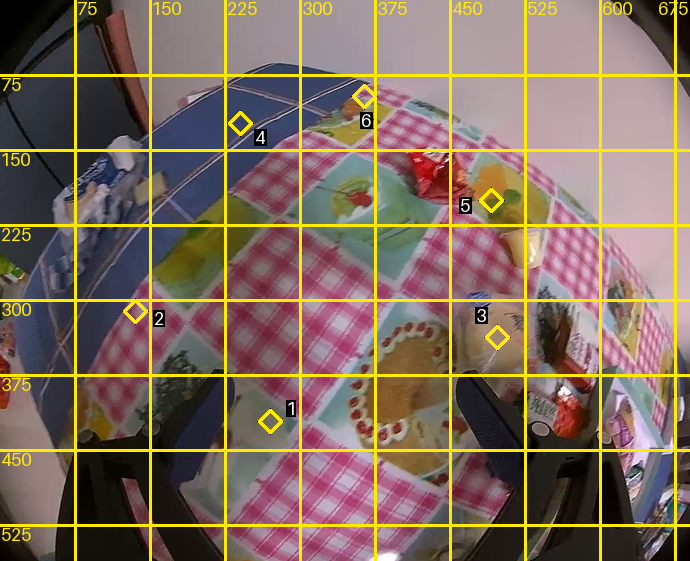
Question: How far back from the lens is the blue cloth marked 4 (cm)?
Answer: 30.3 cm

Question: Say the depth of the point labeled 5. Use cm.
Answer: 26.3 cm

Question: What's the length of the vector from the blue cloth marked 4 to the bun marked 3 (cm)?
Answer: 38.3 cm

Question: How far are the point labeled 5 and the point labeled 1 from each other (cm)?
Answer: 30.8 cm

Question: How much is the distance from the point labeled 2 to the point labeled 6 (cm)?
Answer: 40.1 cm

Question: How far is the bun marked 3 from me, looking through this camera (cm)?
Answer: 15.4 cm

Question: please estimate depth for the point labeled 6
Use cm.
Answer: 33.2 cm

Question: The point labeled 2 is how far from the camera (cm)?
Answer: 18.9 cm

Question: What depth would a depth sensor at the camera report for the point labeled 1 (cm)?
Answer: 16.6 cm

